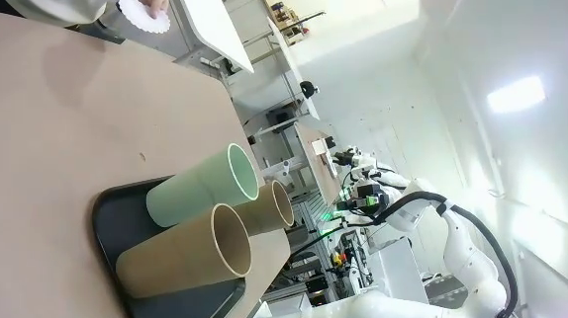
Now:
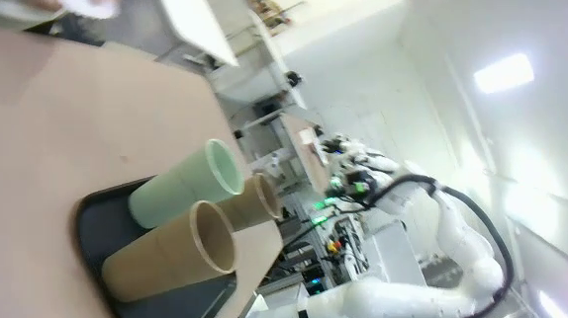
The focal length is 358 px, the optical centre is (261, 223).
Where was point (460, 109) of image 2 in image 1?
[472, 128]
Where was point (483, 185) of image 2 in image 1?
[490, 206]
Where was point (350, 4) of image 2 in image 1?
[369, 18]
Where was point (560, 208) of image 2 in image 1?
[565, 234]
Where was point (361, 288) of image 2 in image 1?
[365, 302]
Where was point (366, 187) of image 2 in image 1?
[378, 201]
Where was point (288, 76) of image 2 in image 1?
[302, 86]
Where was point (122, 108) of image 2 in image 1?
[143, 106]
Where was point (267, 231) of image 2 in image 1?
[277, 238]
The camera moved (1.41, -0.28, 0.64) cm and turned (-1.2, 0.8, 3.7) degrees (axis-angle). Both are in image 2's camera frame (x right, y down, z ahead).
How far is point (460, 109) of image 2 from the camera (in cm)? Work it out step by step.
In image 1: (472, 128)
Lens distortion: too large to triangulate
Depth by eye: about 384.9 cm
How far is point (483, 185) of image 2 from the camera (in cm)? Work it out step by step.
In image 1: (490, 206)
Lens distortion: too large to triangulate
Depth by eye: about 423.8 cm
